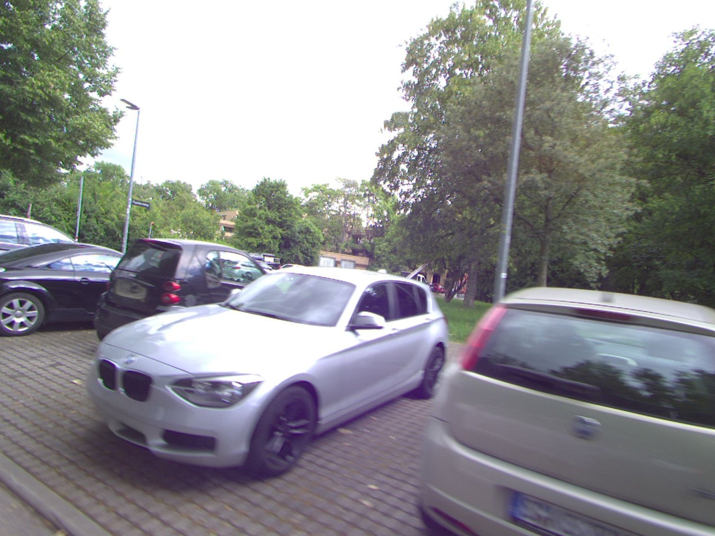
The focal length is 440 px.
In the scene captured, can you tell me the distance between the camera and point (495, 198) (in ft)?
42.4

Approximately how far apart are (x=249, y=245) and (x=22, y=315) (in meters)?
40.6

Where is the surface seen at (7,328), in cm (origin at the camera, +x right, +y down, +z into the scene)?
(-479, 80, 607)

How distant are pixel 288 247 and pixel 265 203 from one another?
5.52 meters

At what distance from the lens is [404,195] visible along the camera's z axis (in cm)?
2535

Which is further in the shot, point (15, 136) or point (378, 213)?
point (378, 213)

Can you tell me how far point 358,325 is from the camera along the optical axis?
12.5 feet

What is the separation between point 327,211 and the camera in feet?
244

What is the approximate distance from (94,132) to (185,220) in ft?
173

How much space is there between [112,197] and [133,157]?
25754 mm

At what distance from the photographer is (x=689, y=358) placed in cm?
262

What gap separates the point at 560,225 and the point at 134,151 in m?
15.0

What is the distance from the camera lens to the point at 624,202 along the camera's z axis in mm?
12073

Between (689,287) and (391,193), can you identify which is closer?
(689,287)

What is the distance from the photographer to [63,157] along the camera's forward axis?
487 inches

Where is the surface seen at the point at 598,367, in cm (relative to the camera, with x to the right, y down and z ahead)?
(208, 83, 377)

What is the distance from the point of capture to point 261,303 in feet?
16.0

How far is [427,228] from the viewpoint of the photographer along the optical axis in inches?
918

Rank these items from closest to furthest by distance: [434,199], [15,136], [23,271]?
[23,271], [15,136], [434,199]

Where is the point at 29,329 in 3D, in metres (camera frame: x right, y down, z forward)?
(-4.63, 0.84, 6.25)

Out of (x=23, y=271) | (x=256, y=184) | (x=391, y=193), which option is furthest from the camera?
(x=256, y=184)

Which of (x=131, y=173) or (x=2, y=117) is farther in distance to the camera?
(x=131, y=173)

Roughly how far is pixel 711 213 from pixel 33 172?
23181mm
